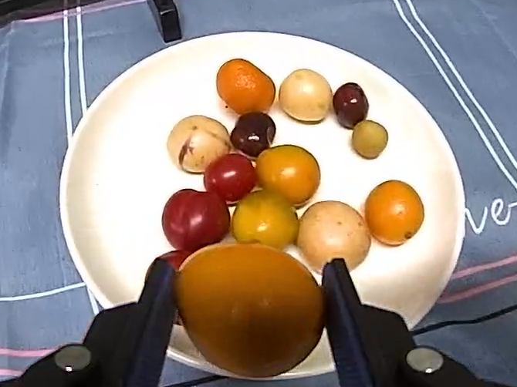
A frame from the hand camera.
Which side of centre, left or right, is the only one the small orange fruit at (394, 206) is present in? right
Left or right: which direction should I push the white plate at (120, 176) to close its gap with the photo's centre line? right
